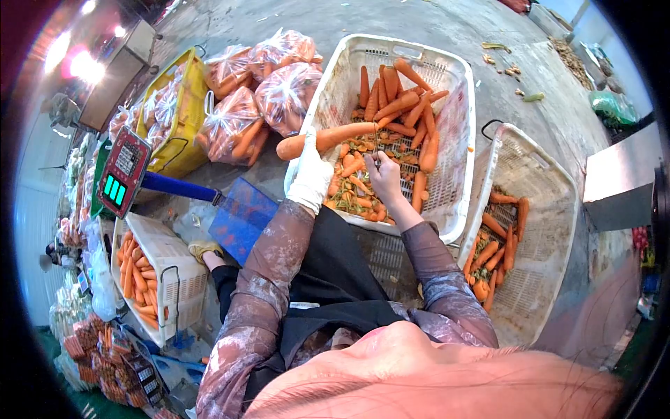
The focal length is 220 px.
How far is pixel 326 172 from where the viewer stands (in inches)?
15.65

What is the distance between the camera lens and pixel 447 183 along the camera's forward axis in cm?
62.1

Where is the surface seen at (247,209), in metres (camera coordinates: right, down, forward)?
(-0.393, -0.029, 0.830)

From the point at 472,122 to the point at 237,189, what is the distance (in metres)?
0.912

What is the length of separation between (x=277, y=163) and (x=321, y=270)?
0.664 metres

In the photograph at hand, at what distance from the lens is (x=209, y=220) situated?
3.107ft

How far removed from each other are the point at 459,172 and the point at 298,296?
1.719ft

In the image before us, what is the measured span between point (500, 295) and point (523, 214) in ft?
1.226

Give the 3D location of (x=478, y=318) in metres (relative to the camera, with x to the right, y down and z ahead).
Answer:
(0.189, 0.142, 0.229)

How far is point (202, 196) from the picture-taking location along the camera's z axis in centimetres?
76.5

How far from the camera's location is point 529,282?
57.4cm

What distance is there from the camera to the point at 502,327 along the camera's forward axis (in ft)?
1.905

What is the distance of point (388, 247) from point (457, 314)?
58.2 centimetres

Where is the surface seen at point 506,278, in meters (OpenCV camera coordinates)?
(0.719, 0.271, 0.707)

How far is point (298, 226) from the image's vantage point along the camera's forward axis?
14.16 inches

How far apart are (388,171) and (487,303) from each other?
29.93 inches

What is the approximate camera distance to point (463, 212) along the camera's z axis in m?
0.481

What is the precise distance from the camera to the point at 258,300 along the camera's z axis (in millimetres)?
288
